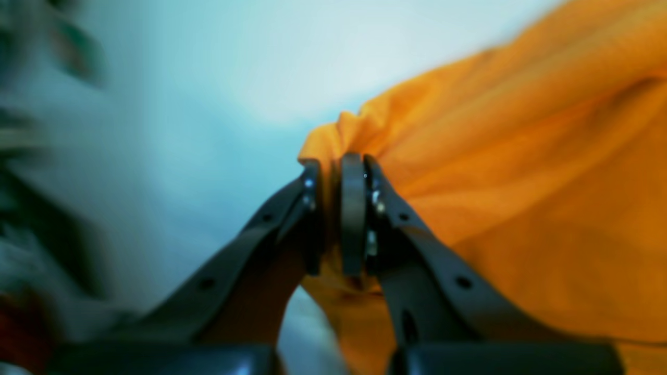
The depth of the point at (389, 216) is 3.3 inches.
The estimated depth of the point at (201, 338) from the camera is 1.9 inches.
Straight-line distance, the point at (470, 288) to the point at (273, 233): 2.0 inches.
From the lens, the point at (351, 197) is about 3.7 inches away.
The point at (470, 288) and the point at (269, 64) differ in depth, and the closer of them is the point at (470, 288).
